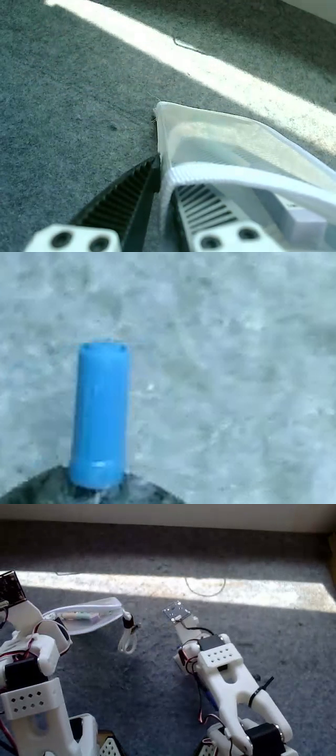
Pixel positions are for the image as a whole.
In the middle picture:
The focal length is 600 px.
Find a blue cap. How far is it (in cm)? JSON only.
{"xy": [101, 407], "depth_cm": 11.3}
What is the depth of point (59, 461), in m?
0.147
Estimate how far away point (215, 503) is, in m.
0.150
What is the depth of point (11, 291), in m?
0.139
